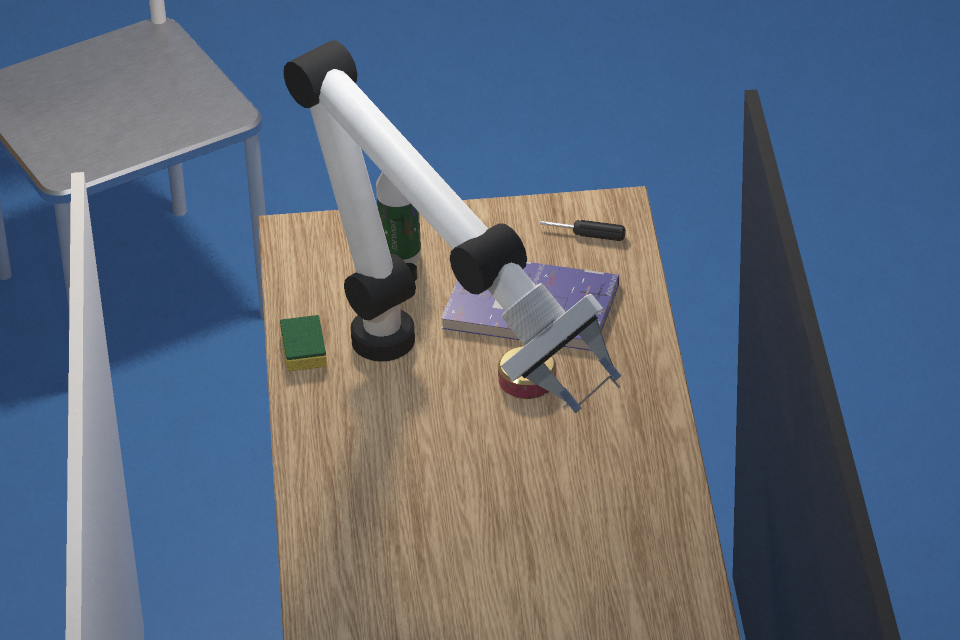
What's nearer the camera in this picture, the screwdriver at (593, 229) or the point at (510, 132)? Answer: The screwdriver at (593, 229)
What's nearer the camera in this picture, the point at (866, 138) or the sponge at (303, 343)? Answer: The sponge at (303, 343)
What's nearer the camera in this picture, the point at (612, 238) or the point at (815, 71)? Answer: The point at (612, 238)
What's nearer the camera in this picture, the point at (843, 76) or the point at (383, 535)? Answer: The point at (383, 535)
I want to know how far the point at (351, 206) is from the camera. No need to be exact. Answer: 4.8 metres
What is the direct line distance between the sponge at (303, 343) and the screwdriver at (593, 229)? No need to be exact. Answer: 0.5 metres
